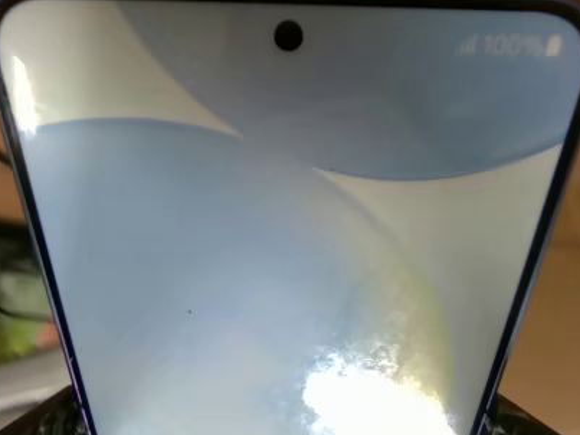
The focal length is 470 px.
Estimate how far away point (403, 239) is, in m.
0.067
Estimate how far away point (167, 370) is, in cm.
7.9
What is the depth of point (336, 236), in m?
0.067
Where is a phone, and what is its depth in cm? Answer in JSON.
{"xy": [294, 150], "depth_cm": 6.1}
